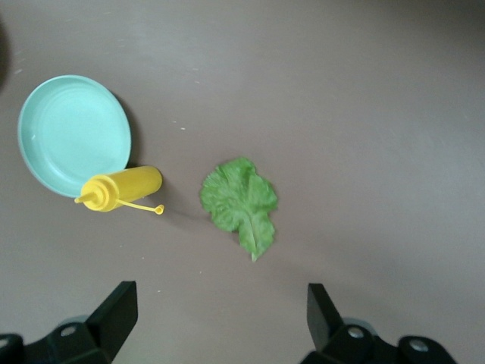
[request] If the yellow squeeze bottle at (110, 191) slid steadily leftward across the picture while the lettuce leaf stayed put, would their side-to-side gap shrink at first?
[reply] no
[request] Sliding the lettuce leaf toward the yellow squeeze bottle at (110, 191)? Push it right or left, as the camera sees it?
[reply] left
